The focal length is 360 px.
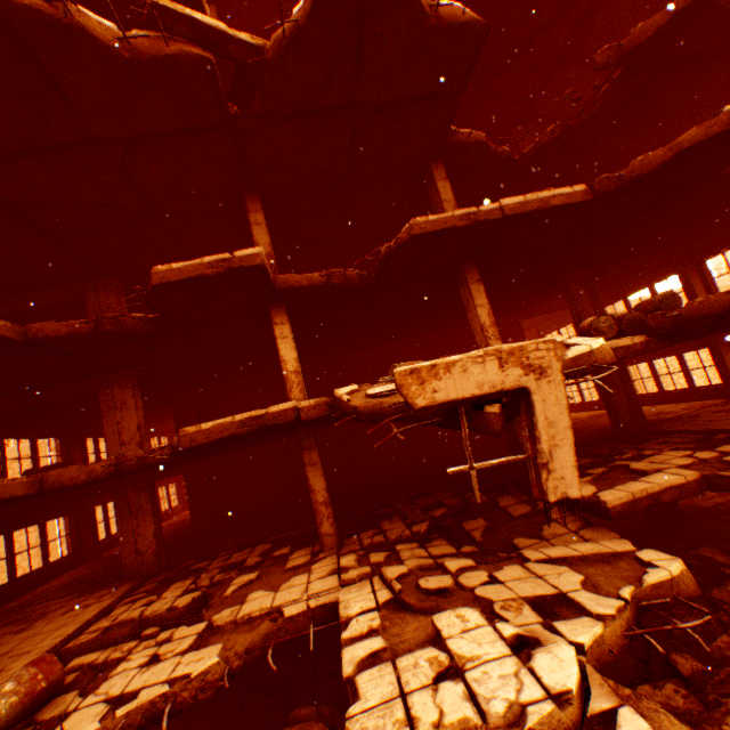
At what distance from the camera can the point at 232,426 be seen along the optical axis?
20.6 feet

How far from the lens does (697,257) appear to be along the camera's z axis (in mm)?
13211

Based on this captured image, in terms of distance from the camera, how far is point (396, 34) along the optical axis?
250 inches

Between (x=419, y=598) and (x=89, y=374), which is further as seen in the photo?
(x=89, y=374)

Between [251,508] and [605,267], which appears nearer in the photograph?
[605,267]

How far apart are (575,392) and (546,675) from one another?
175 feet

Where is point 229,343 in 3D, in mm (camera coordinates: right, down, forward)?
(-4056, -633, 10953)

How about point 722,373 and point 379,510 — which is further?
point 722,373

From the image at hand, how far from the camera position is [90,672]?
5.40m

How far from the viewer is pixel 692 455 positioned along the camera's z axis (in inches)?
308

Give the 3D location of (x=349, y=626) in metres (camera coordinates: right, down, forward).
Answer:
(-0.20, 3.34, 4.66)

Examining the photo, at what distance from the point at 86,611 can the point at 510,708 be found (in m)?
9.09

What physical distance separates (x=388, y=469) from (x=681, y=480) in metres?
10.6

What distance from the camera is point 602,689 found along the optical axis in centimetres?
300

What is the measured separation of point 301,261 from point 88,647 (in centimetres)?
1149

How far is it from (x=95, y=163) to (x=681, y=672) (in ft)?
44.5

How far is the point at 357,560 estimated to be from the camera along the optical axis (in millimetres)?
6773

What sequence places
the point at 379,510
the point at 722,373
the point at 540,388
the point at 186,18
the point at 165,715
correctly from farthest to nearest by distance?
1. the point at 722,373
2. the point at 379,510
3. the point at 186,18
4. the point at 165,715
5. the point at 540,388

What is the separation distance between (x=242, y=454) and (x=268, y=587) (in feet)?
30.4

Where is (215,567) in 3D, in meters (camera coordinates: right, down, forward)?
(-3.60, 4.86, 8.76)

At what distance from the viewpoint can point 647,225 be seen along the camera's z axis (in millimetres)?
10055

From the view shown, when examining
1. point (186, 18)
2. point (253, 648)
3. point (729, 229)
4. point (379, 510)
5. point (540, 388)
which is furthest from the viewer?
point (729, 229)

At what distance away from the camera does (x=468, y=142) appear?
9.53 m
